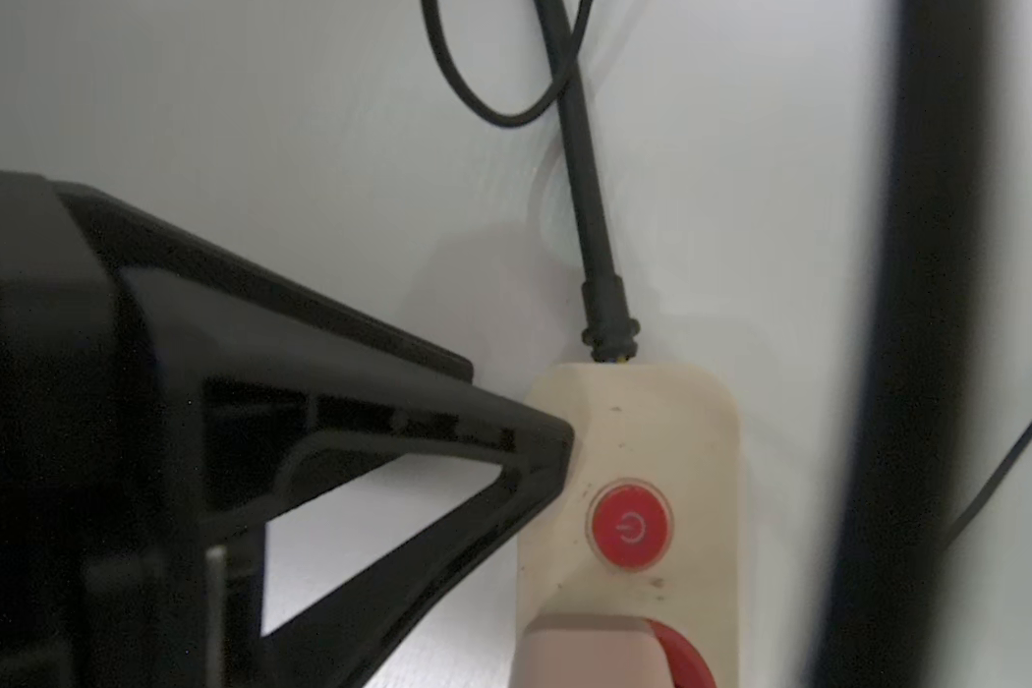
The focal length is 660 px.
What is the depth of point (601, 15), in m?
0.16
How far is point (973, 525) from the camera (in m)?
0.16
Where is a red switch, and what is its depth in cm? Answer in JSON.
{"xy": [629, 523], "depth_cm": 13.5}
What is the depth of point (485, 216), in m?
0.15
